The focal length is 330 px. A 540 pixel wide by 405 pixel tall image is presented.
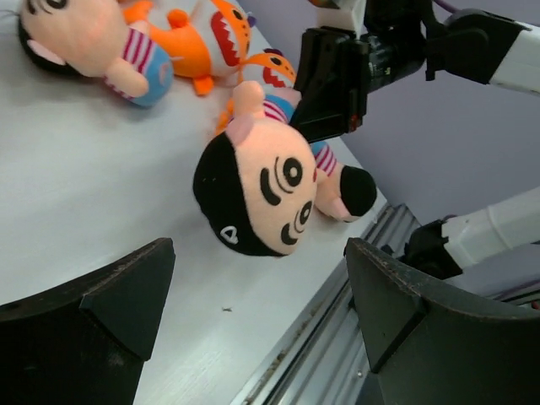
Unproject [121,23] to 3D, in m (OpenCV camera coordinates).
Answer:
(-0.163, -0.198, 0.351)

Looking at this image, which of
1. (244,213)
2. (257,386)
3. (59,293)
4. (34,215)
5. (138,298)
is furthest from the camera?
(257,386)

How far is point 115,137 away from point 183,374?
274mm

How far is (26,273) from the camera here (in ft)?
0.89

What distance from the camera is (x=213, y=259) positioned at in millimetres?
395

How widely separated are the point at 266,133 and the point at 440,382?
0.653ft

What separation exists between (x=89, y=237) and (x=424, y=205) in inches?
28.48

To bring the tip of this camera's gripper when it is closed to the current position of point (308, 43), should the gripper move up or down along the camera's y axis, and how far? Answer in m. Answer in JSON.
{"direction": "up", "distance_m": 0.181}

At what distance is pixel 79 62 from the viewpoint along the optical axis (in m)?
0.33

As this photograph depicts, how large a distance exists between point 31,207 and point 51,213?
0.053 feet

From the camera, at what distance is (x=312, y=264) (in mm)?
505

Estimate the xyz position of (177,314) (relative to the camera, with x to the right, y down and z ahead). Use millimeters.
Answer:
(-97, 110, 337)

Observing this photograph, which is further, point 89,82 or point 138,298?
point 89,82

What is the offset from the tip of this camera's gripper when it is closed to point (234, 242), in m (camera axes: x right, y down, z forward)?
(-0.022, 0.010, 0.094)

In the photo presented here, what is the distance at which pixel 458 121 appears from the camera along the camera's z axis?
690mm

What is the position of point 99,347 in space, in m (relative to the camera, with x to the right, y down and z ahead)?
(-0.046, 0.037, 0.087)

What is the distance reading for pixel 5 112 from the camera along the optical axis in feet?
1.06

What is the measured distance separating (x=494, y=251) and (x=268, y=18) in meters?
0.73

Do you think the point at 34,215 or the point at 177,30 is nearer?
the point at 34,215

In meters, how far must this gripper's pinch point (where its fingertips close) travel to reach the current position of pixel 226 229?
0.09

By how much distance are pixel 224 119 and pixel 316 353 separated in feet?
1.14

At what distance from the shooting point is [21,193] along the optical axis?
298 mm

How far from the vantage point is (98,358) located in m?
0.09

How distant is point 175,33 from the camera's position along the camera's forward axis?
47.3cm

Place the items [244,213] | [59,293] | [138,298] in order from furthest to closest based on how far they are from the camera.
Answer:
1. [244,213]
2. [138,298]
3. [59,293]

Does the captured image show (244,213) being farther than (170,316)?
No

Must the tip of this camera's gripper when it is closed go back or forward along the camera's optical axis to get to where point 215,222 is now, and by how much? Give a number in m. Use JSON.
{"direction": "forward", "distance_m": 0.091}
